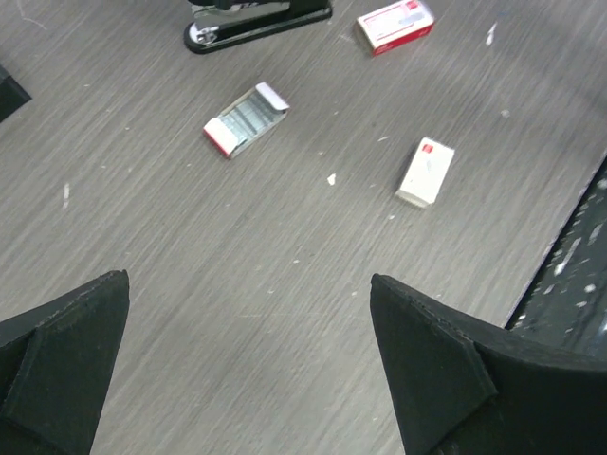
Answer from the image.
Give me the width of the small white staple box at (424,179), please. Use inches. 1.3 inches
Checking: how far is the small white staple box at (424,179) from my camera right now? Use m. 0.357 metres
